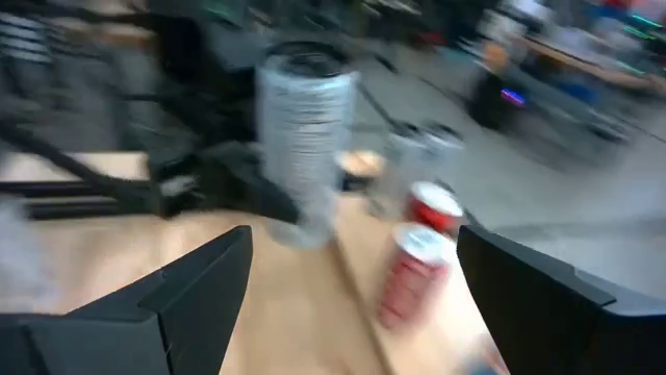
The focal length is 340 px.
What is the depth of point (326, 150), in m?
0.22
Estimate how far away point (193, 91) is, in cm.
28.0
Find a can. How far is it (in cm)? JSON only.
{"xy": [424, 255], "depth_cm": 34.0}
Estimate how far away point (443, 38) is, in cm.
456.7
